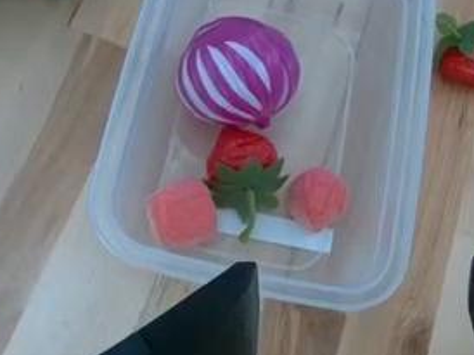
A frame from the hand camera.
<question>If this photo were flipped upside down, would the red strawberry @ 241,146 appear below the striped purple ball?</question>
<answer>No</answer>
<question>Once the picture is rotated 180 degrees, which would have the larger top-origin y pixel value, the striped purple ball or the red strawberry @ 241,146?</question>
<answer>The striped purple ball</answer>
